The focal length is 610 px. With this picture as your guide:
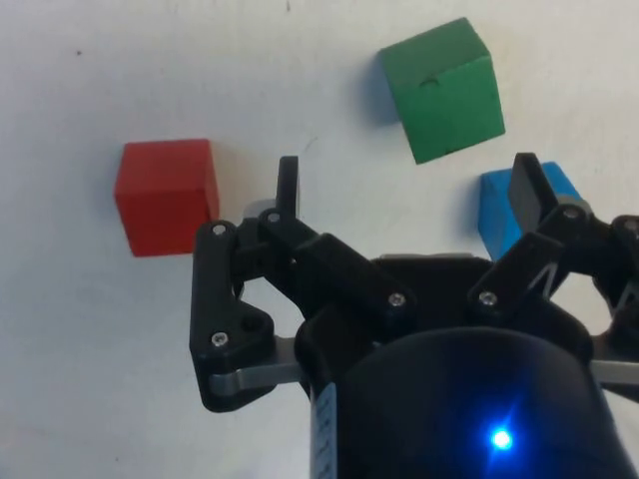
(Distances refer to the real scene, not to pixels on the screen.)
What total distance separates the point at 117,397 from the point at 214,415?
0.09 metres

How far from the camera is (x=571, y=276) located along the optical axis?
480 millimetres

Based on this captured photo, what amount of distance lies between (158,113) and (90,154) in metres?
0.05

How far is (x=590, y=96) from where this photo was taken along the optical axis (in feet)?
1.23

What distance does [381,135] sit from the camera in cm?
37.8

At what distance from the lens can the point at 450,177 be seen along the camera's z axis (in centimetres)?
40.5

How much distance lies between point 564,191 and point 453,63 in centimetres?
12.5

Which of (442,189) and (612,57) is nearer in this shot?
(612,57)

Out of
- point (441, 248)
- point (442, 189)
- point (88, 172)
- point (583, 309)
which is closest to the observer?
point (88, 172)

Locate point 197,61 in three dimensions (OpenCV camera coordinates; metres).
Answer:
(-0.069, -0.104, 0.337)

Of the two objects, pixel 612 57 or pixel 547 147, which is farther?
pixel 547 147

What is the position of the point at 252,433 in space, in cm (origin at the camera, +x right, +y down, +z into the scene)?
(-6.7, 17.6, 58.5)

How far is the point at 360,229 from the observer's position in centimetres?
42.7

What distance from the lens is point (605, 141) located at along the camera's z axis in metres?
0.40

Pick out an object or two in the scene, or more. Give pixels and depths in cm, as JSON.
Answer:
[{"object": "blue block", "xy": [495, 209], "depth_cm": 38.9}, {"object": "green block", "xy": [441, 90], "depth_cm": 30.8}]

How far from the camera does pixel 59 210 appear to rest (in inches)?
15.47

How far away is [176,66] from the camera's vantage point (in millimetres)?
337

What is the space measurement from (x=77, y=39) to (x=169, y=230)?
111 mm
